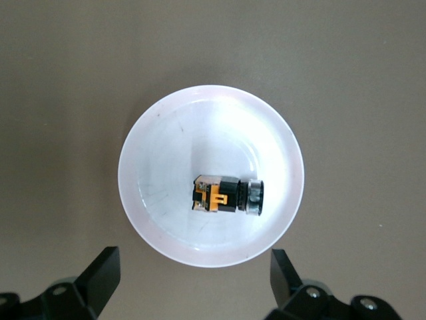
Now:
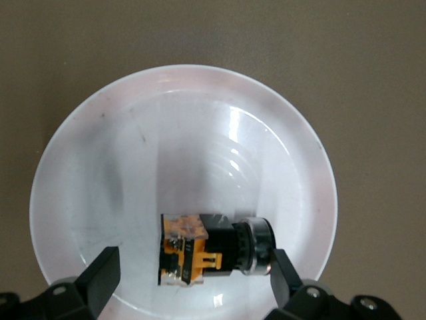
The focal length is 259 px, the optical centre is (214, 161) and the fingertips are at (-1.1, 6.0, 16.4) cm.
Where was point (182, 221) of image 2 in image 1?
[206, 177]
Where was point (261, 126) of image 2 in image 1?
[255, 121]
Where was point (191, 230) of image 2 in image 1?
[212, 181]
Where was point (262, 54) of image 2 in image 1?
[256, 75]
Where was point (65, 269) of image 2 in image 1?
[135, 211]
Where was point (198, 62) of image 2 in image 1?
[216, 82]
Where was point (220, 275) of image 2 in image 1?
[228, 211]
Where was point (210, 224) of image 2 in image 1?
[224, 179]
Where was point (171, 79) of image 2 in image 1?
[199, 93]
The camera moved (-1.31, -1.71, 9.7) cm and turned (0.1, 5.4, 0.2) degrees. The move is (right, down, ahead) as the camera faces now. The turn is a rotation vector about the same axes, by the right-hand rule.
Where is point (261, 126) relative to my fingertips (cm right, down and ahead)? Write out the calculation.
In image 1: (255, 121)
Lens distortion: small
With the camera's turn undone = (255, 121) rotated by (-0.1, -5.4, -0.2) degrees = (230, 122)
Shift in x = 230 - 261 = -31 px
Pixels from centre = 230 - 214 = 16 px
Depth = (focal length * move right - pixels from centre * move ahead) / shift = (259 * (-1.31) - 16 * 9.7) / (-31) = (-339.29 - 155.2) / (-31) = -494.49 / (-31) = 16.0 cm
Right of the camera = (x - centre x) * depth / focal length = (261 - 214) * 16.0 / 259 = 2.9 cm
Down from the camera = (y - centre y) * depth / focal length = (126 - 161) * 16.0 / 259 = -2.2 cm
Offset = (right, down, depth) - fingertips = (2.9, -2.2, 16.0) - (-1.1, 6.0, 16.4) = (4.0, -8.2, -0.4) cm
Between the fingers? no
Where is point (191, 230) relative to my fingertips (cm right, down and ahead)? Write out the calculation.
In image 1: (212, 181)
Lens distortion: small
With the camera's turn undone = (212, 181) rotated by (-0.1, -5.4, -0.2) degrees = (188, 182)
Shift in y = 182 - 230 = -48 px
Pixels from centre = 182 - 161 = 21 px
Depth = (focal length * move down - pixels from centre * move ahead) / shift = (259 * (-1.71) - 21 * 9.7) / (-48) = (-442.89 - 203.7) / (-48) = -646.59 / (-48) = 13.5 cm
Right of the camera = (x - centre x) * depth / focal length = (191 - 214) * 13.5 / 259 = -1.2 cm
Down from the camera = (y - centre y) * depth / focal length = (230 - 161) * 13.5 / 259 = 3.6 cm
Offset = (right, down, depth) - fingertips = (-1.2, 3.6, 13.5) - (-1.1, 6.0, 16.4) = (-0.1, -2.4, -2.9) cm
Between the fingers? no
